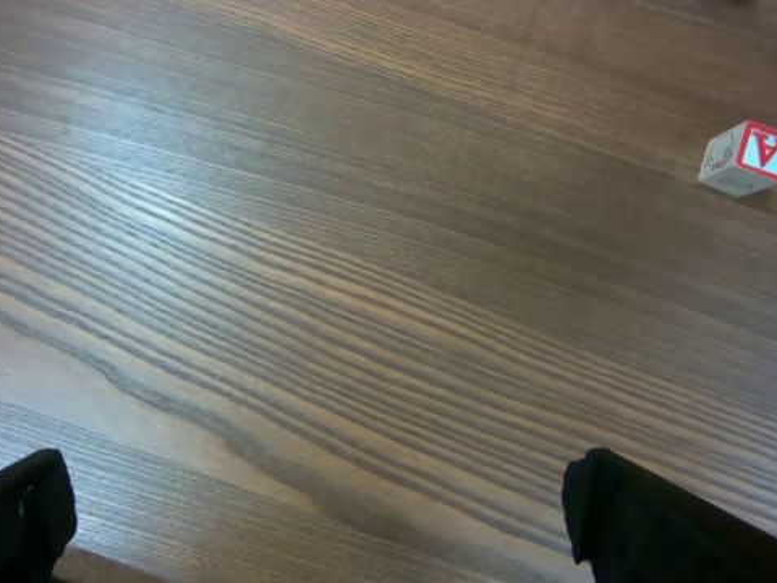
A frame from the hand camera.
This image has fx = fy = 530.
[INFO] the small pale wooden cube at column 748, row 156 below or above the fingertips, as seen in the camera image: Above.
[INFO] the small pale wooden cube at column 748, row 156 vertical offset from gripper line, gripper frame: Up by 11 mm.
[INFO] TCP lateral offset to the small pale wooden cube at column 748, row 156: Right by 243 mm.
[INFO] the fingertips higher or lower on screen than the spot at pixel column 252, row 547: Higher.
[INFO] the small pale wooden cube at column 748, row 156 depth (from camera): 300 mm.
